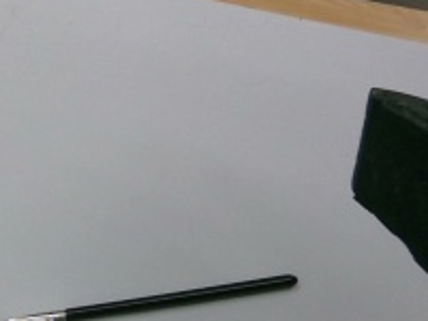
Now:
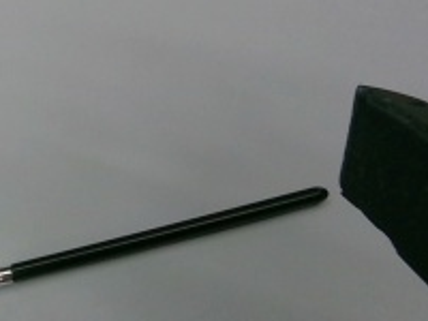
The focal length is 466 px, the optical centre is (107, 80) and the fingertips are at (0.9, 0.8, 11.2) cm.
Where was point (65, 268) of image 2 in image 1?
[103, 315]
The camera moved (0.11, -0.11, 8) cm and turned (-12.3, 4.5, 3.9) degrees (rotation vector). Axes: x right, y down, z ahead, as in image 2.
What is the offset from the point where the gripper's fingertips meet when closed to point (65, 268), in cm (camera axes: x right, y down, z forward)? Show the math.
In image 1: (103, 315)
Lens distortion: small
Without the rotation = (103, 315) rotated by (12.3, -4.5, -3.9) degrees = (80, 202)
Shift in y = 202 - 268 = -66 px
Pixels from centre = 202 - 80 = 122 px
Depth = (focal length * move down - pixels from centre * move ahead) / shift = (466 * (-0.11) - 122 * 8) / (-66) = (-51.26 - 976) / (-66) = -1027.26 / (-66) = 15.6 cm
Right of the camera = (x - centre x) * depth / focal length = (65 - 107) * 15.6 / 466 = -1.4 cm
Down from the camera = (y - centre y) * depth / focal length = (268 - 80) * 15.6 / 466 = 6.3 cm
Offset = (right, down, depth) - fingertips = (-1.4, 6.3, 15.6) - (0.9, 0.8, 11.2) = (-2.3, 5.5, 4.4) cm
Between the fingers? no
